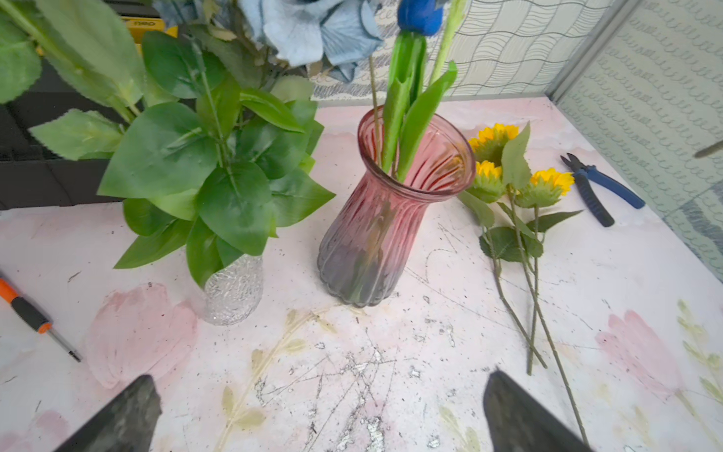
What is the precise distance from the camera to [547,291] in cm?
51.6

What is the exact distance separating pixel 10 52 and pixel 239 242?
4.96 inches

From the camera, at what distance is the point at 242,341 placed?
361 mm

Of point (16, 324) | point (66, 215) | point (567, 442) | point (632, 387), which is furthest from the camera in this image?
point (632, 387)

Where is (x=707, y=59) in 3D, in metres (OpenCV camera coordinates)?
(0.591, -0.271, 0.636)

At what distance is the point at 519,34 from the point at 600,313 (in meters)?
0.50

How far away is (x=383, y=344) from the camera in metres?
0.41

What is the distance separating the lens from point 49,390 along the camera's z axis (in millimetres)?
288

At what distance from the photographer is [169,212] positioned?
18.1 cm

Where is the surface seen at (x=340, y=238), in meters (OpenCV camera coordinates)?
(-0.025, 0.012, 0.357)

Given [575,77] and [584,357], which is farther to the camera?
[575,77]

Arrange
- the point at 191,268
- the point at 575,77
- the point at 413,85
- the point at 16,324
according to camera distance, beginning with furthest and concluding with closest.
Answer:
1. the point at 575,77
2. the point at 16,324
3. the point at 413,85
4. the point at 191,268

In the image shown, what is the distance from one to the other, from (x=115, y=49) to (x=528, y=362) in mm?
495

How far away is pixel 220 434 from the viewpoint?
1.030ft

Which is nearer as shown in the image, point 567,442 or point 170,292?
point 567,442

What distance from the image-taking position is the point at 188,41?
0.568ft

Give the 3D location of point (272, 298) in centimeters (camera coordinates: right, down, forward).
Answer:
(-10.9, 8.0, 39.5)

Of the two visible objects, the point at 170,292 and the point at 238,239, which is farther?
the point at 170,292

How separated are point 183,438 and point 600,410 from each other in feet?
1.52

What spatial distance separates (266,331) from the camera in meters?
0.37

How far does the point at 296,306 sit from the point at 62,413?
0.779ft

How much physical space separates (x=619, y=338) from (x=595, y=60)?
0.59 m

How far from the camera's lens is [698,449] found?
0.45 m
